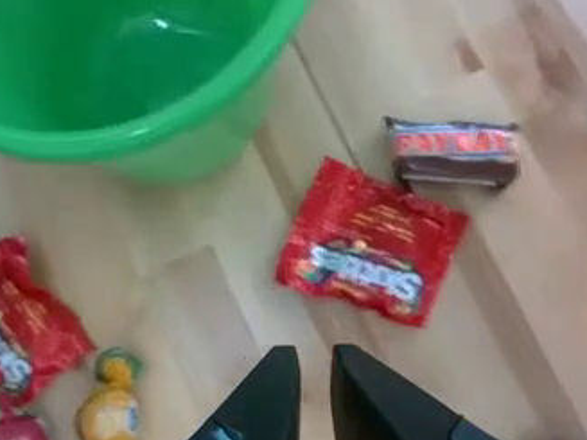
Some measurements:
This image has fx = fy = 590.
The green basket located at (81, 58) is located 277mm from the end effector's fingertips.
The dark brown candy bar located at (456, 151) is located 215mm from the end effector's fingertips.
